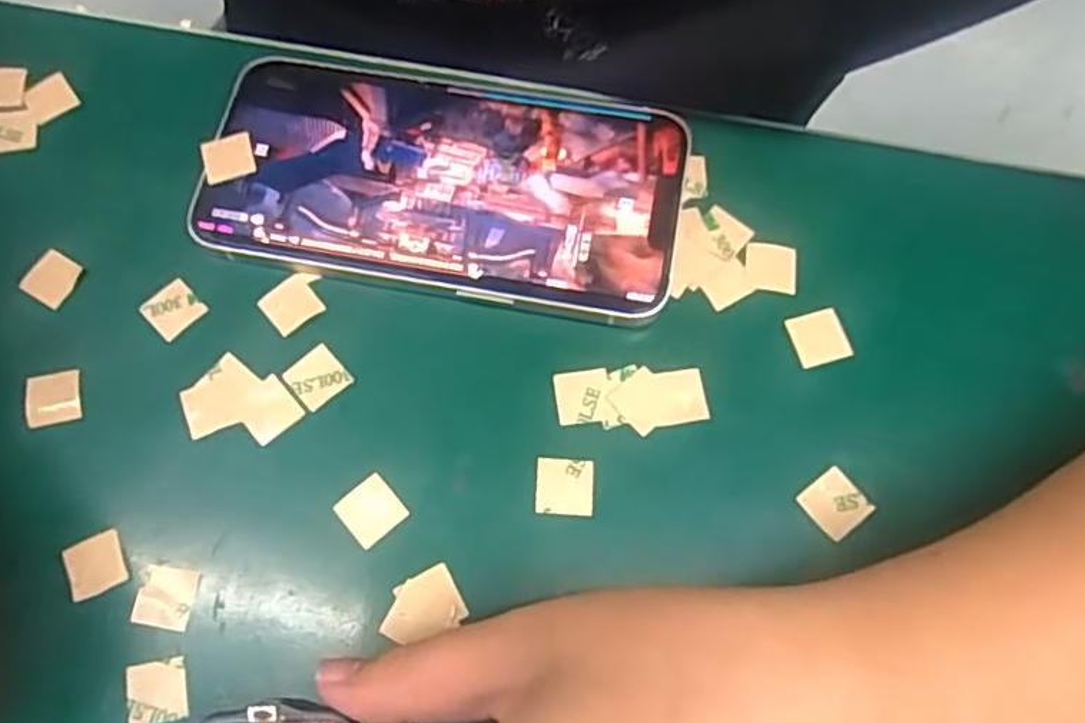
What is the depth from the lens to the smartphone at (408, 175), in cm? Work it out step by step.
Opposite edges: (217, 137), (678, 210)
Real span across the view: about 14.3 cm
Apparent span = sqrt((678 - 217)^2 + (210 - 137)^2) = 467 px
Focal length: about 810 px
Depth = focal length * real span / apparent span = 810 * 14.3 / 467 = 24.8 cm
